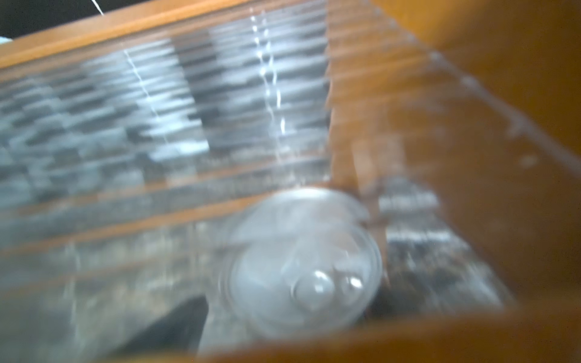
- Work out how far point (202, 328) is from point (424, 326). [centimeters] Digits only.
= 16
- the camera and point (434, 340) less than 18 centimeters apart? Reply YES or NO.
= YES
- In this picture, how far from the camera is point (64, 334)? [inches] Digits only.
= 7
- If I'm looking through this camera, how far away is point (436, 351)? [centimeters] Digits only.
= 6
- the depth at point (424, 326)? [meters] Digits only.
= 0.14
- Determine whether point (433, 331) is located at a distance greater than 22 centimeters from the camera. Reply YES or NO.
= NO
